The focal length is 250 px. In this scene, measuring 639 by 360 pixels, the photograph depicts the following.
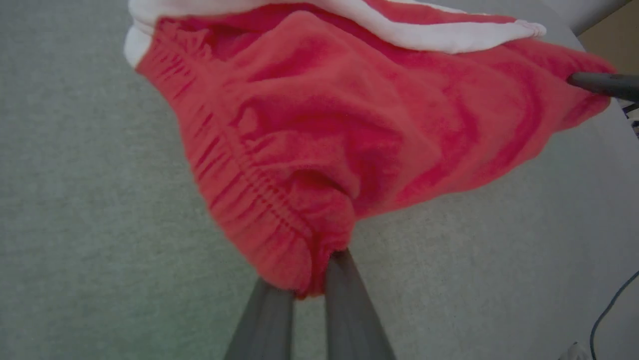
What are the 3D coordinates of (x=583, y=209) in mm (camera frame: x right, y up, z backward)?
(266, -35, -232)

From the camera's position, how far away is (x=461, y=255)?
159 millimetres

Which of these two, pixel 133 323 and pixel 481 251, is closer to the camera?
pixel 133 323

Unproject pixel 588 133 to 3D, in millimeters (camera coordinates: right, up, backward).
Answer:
(339, 52, -288)

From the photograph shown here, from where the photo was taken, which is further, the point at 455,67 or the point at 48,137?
the point at 455,67

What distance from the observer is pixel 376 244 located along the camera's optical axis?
0.450 ft

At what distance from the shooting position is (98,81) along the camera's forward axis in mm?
115

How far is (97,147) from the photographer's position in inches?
4.16

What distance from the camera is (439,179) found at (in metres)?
0.153

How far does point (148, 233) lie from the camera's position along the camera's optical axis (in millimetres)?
102

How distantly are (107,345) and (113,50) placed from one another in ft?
0.449

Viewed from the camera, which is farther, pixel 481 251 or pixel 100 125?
pixel 481 251

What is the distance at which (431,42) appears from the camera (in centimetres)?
17.9

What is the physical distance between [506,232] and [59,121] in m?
0.277

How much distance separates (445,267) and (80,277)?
18.3 cm

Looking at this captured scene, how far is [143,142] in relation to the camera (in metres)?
0.112

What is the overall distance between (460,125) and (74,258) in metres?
0.214

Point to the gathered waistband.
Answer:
(239,190)
